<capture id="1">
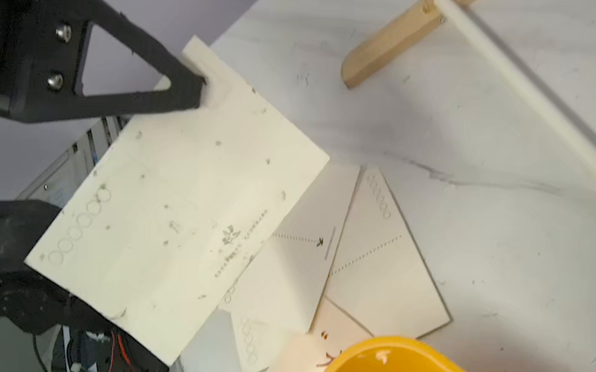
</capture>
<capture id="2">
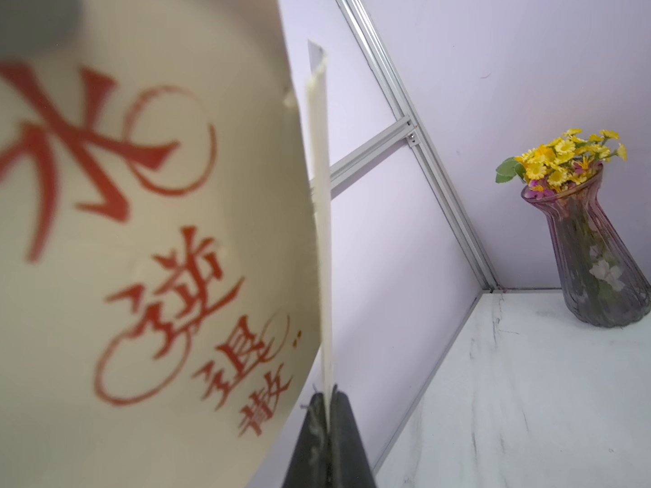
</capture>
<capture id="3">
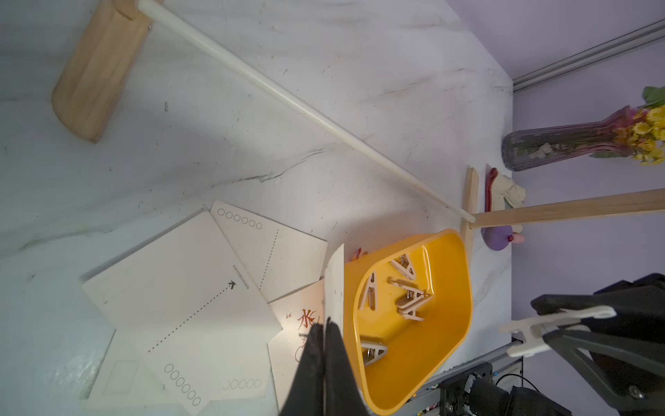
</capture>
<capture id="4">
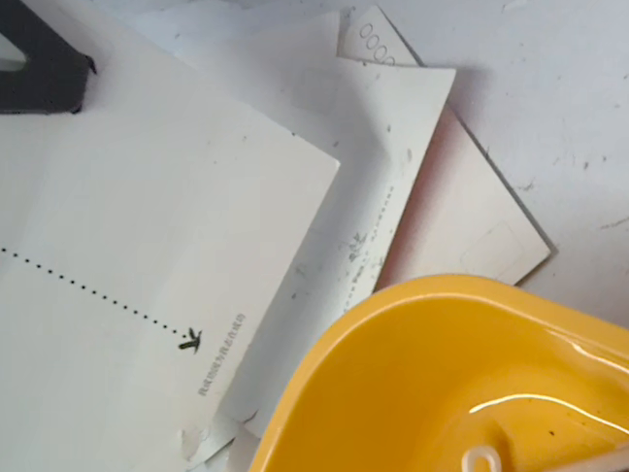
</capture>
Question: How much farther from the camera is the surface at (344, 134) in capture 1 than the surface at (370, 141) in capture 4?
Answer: 141 mm

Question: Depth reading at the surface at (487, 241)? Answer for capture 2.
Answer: 656 mm

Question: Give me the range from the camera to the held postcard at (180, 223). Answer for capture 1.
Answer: 239 mm

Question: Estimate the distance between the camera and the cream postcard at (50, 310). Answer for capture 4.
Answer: 220 mm

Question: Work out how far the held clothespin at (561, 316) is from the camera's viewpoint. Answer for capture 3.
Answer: 175 mm

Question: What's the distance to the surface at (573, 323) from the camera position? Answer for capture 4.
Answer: 127 mm

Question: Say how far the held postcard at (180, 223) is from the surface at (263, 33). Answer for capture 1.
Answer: 368 mm

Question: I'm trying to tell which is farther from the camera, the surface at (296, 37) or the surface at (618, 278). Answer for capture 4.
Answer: the surface at (296, 37)

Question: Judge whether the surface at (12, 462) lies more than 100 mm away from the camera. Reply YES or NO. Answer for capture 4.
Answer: YES

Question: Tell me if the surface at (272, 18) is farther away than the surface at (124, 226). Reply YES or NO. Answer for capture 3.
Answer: YES

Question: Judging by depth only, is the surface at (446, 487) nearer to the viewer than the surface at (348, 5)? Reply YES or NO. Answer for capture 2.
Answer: YES

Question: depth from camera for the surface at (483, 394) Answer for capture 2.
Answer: 469 mm

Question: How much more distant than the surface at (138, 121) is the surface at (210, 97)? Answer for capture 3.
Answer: 33 mm

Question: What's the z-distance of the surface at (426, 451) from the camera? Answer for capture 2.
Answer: 446 mm

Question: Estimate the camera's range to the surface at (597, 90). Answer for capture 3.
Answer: 592 mm

